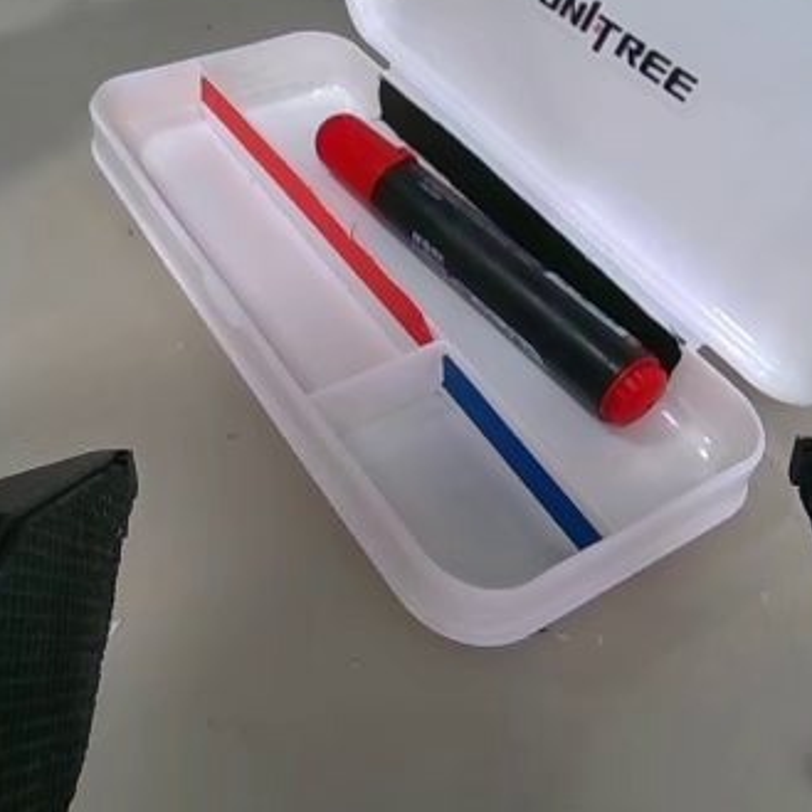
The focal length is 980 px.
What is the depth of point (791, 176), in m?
0.200
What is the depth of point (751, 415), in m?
0.235
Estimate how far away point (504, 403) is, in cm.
24.6
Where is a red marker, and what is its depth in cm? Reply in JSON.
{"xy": [598, 361], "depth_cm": 23.8}
